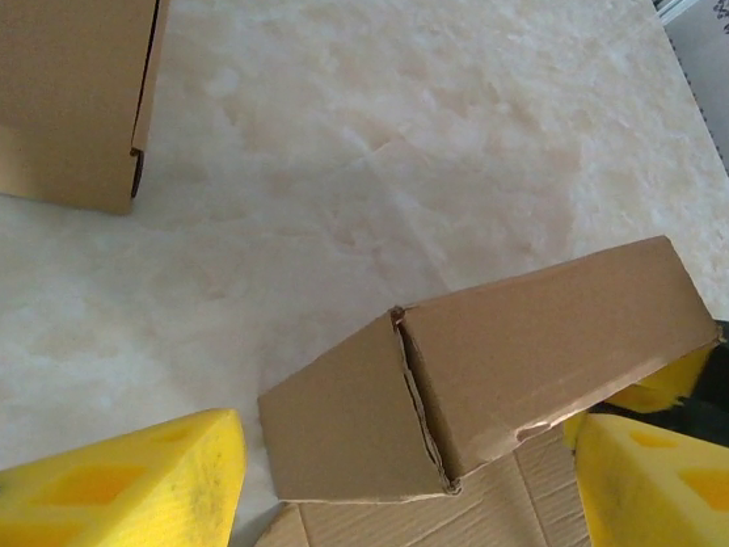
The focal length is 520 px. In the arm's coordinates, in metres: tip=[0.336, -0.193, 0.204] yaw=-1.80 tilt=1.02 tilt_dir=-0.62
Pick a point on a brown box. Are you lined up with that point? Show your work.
Brown box: at (75, 63)
Where the gripper would land if it went straight down: (197, 473)
Gap right in the image ~ -0.091 m
Gap up in the image ~ 0.158 m
Image right, in the arm's axes = (cos(yaw), sin(yaw)) = (cos(-1.80), sin(-1.80)) = (-0.227, -0.974)
Image up, in the arm's axes = (-sin(yaw), cos(yaw)) = (0.974, -0.227)
Move = gap right * image right + gap up * image up = -0.091 * (-0.227, -0.974) + 0.158 * (0.974, -0.227) = (0.175, 0.053) m
Target = tip + move = (0.336, -0.193) + (0.175, 0.053) = (0.511, -0.140) m
Distance to move = sqrt(0.175**2 + 0.053**2) = 0.183 m
Lined up (within 0.02 m)? 0.183 >= 0.02, so no
